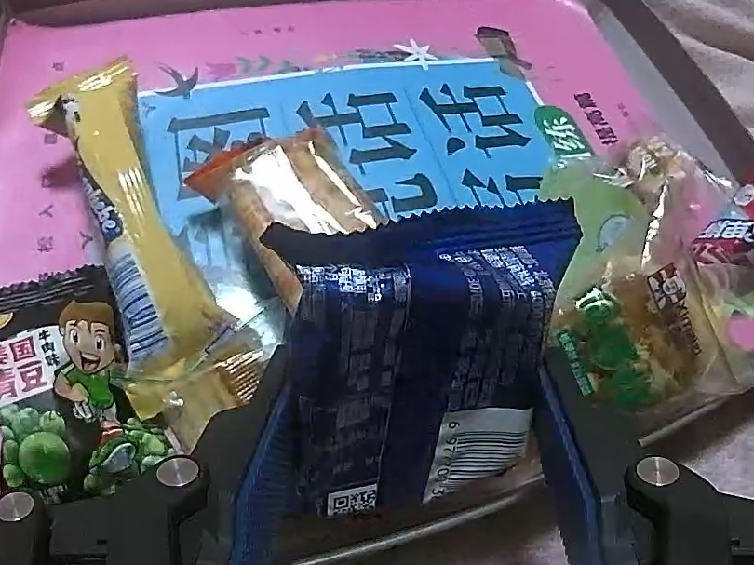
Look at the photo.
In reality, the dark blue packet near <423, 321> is 0.05 meters wide.
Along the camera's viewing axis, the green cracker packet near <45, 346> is 0.11 meters out.
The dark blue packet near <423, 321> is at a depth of 0.10 meters.
